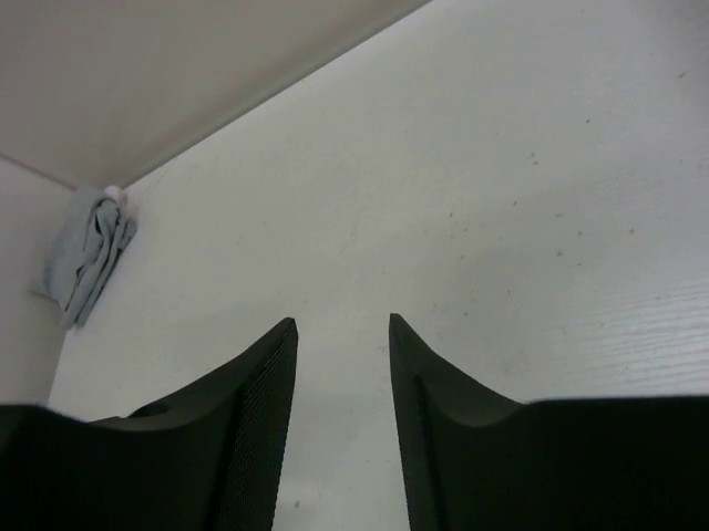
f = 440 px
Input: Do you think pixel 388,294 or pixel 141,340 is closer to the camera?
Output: pixel 388,294
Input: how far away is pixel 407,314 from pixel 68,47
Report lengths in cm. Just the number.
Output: 56.6
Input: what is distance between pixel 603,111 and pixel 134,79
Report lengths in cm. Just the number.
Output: 59.3
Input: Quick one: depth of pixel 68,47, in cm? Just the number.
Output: 55.9
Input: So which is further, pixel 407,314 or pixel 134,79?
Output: pixel 134,79
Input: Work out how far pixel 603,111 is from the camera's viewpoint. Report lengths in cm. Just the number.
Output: 31.9
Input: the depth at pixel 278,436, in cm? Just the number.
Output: 11.2
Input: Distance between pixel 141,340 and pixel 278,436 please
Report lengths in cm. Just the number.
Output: 53.9
